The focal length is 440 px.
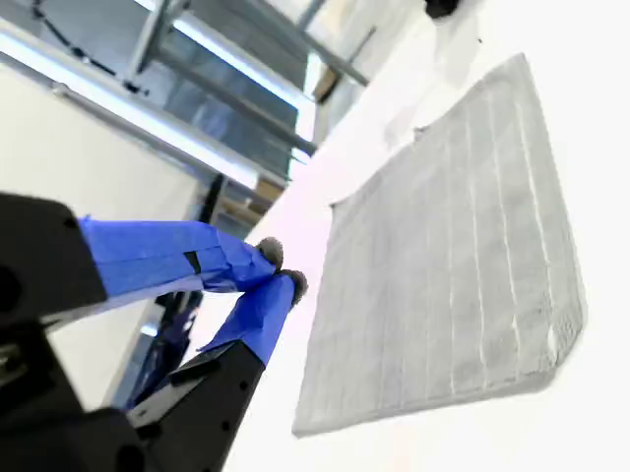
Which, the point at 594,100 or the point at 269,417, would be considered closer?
the point at 594,100

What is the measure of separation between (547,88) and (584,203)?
106 millimetres

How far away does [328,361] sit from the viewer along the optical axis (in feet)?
1.327

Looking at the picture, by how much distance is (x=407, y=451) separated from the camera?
0.287 meters

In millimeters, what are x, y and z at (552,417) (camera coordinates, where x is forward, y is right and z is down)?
(224, 117, 92)

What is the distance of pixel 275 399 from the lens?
45.0 centimetres

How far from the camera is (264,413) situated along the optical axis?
1.492 feet

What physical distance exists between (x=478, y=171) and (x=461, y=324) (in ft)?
0.405

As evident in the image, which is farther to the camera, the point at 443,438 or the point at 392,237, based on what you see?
the point at 392,237

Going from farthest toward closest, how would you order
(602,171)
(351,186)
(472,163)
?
(351,186)
(472,163)
(602,171)

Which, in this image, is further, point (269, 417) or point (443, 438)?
point (269, 417)

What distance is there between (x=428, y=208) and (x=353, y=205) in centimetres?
12.4

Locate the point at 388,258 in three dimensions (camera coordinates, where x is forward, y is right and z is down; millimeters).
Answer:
(396, 62, 20)

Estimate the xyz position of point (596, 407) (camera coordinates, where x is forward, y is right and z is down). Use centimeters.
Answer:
(21.0, 13.1, 8.1)

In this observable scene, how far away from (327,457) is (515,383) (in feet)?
0.555

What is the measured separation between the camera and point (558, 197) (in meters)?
0.278

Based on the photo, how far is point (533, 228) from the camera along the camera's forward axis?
28.3cm

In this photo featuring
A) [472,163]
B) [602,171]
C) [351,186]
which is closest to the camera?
[602,171]

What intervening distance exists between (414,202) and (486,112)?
9.4 cm

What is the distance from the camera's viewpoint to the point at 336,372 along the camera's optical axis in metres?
0.388

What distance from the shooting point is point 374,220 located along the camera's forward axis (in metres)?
0.441

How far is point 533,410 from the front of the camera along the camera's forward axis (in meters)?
0.234

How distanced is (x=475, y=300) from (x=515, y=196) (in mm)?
77
